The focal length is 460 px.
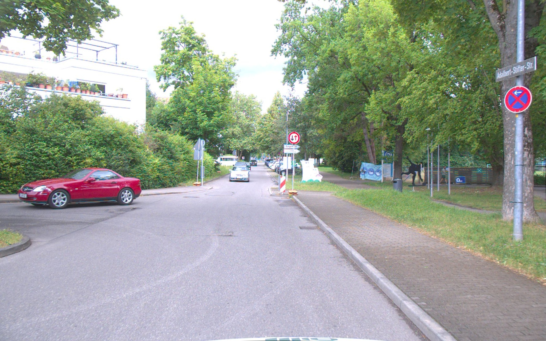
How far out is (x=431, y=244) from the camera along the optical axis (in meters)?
8.28

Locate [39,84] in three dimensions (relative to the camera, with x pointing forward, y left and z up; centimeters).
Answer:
(2788, 1446, 480)

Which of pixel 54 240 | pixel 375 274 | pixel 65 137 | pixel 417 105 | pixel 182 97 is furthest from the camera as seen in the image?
pixel 182 97

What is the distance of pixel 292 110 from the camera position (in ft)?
128

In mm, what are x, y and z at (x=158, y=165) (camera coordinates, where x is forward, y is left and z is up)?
(25577, 6605, 134)

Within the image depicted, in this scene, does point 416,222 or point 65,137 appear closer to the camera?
point 416,222

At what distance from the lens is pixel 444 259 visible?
23.0 ft

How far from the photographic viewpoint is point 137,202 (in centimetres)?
1681

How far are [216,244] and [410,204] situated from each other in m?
7.39

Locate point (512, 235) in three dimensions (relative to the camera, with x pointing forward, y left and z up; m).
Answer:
(8.02, -4.10, -1.13)

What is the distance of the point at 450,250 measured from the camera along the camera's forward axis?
24.9 ft

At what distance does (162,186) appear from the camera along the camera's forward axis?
86.9ft

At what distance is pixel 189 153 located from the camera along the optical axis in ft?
105

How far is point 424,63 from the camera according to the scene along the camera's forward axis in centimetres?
2501

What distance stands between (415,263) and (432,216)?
491cm

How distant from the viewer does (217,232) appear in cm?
1052

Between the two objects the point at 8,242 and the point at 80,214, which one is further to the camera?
the point at 80,214

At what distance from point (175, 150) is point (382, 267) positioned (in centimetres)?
2279

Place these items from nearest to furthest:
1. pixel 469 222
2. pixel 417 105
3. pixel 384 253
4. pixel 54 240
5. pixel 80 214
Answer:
pixel 384 253 → pixel 54 240 → pixel 469 222 → pixel 80 214 → pixel 417 105

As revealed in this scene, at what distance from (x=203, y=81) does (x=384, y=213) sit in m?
33.7

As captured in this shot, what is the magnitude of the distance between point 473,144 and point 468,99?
8.70ft

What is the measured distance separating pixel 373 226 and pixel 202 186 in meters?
19.5

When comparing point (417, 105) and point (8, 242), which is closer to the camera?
point (8, 242)
